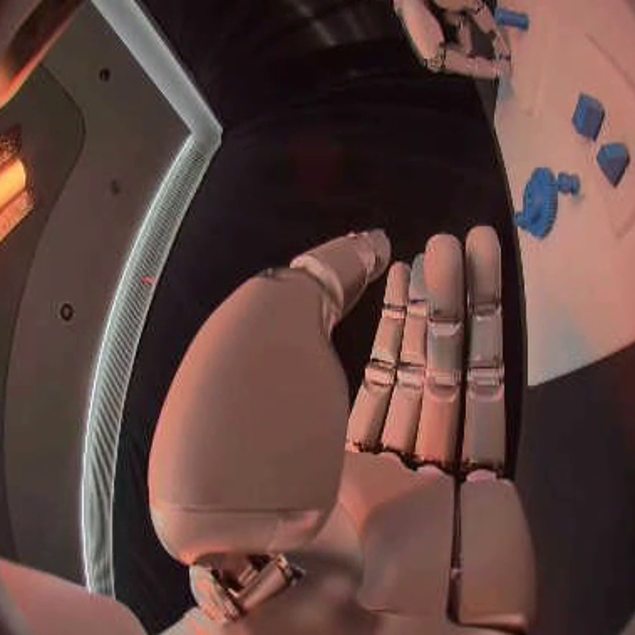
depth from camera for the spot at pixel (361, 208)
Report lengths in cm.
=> Somewhere near 66.7cm.
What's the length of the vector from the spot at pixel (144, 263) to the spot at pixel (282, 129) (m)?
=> Around 1.027m, point to point.
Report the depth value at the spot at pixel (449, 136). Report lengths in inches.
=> Roughly 23.4in.
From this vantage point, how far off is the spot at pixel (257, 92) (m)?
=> About 1.095m from the camera.
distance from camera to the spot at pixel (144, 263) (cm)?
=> Maybe 115.6cm.
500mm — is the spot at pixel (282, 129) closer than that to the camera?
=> No
